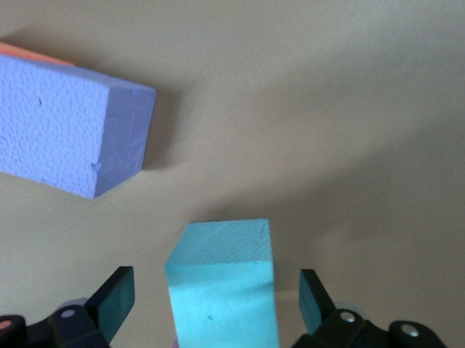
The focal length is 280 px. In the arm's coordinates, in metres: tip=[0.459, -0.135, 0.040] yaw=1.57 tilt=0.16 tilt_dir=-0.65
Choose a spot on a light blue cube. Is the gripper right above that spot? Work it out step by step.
Light blue cube: pixel (221, 283)
Spot straight below the gripper: (217, 283)
Offset right in the image ≈ 0.005 m
Offset up in the image ≈ 0.008 m
Image right, in the arm's axes = (cos(yaw), sin(yaw)) = (cos(1.57), sin(1.57)) = (0.001, 1.000)
Image up, in the arm's axes = (-sin(yaw), cos(yaw)) = (-1.000, 0.001)
Move = offset right × image right + offset up × image up = 0.005 × (0.001, 1.000) + 0.008 × (-1.000, 0.001) = (-0.008, 0.005) m
Target = tip + move = (0.459, -0.135) + (-0.008, 0.005) = (0.451, -0.130) m
Length of the move = √((-0.008)² + 0.005²) = 0.009 m
Lined up (within 0.02 m)? 0.009 < 0.02, so yes
